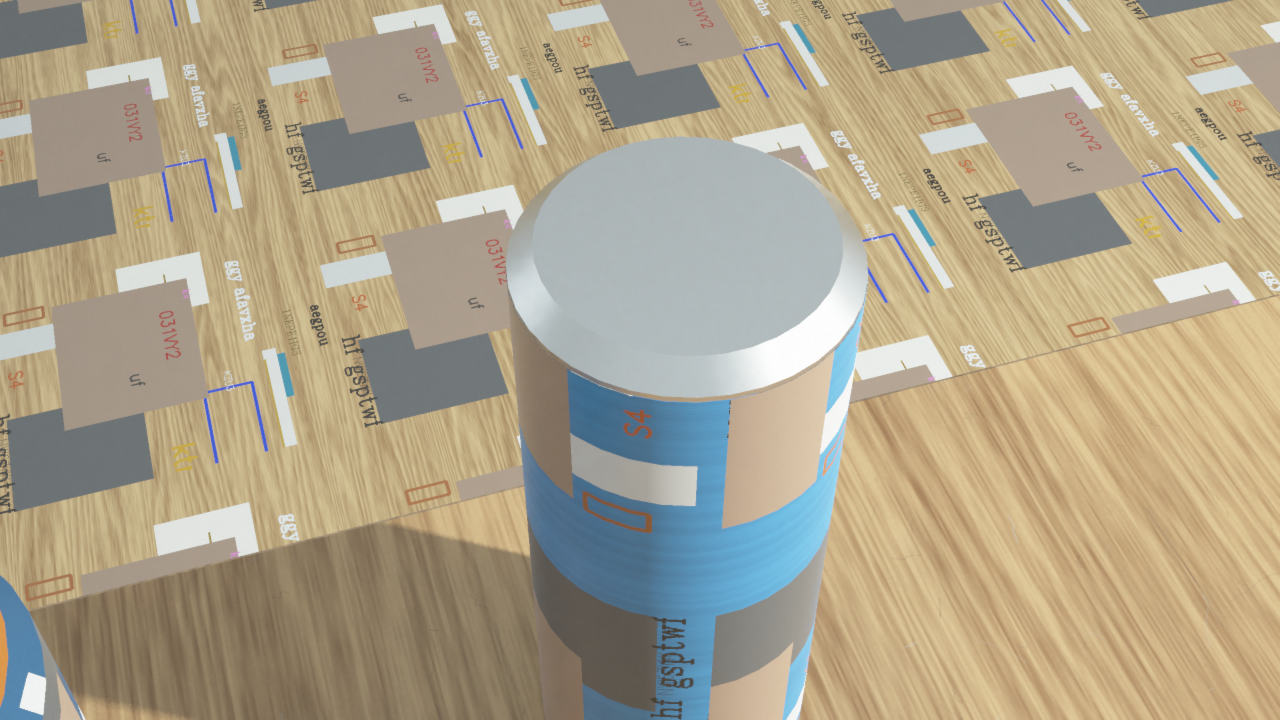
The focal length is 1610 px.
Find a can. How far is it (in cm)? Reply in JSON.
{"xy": [681, 424], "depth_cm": 22.3}
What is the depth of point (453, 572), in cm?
35.5
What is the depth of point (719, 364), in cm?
21.8
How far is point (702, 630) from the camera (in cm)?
26.4
